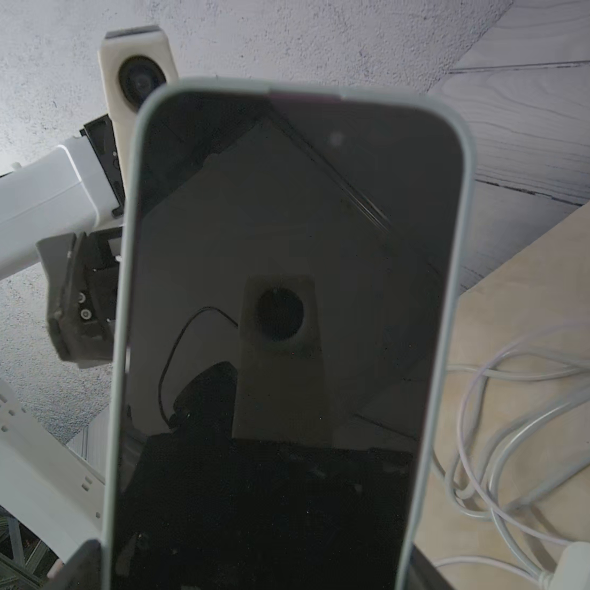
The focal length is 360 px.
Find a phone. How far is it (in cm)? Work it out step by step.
Location: (299, 192)
Edges: (114, 355), (441, 382)
Size in the image = sqrt((441 - 114)^2 + (382 - 355)^2) = 328 px
True size: about 6.7 cm
Distance = focal length * true size / size in the image = 360 * 6.7 / 328 = 7.4 cm
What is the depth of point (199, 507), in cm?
7.6
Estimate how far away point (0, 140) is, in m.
0.50
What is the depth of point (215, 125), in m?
0.07
